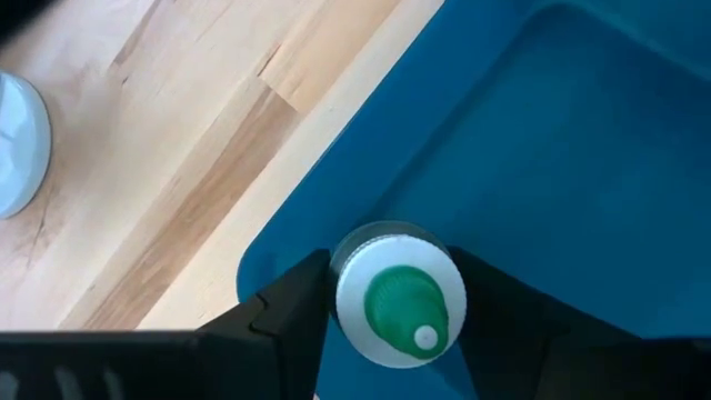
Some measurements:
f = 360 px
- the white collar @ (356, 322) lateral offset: left by 10 mm
